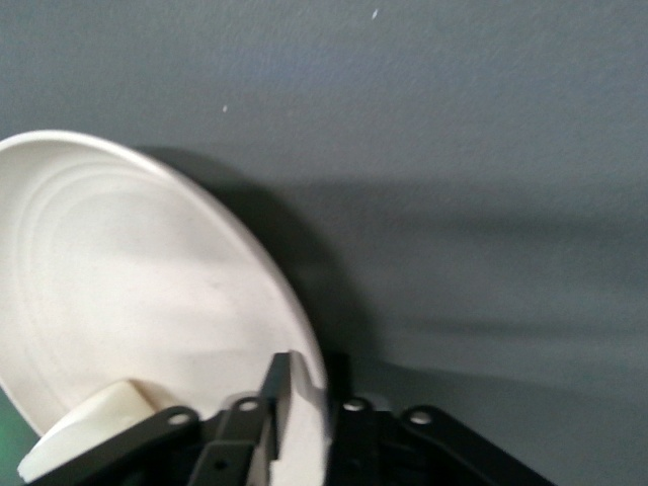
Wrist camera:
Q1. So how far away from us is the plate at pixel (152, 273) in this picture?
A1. 16.4 cm.

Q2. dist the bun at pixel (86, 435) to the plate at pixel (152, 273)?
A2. 7.6 cm.

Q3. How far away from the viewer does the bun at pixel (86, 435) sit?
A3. 16.6 cm.

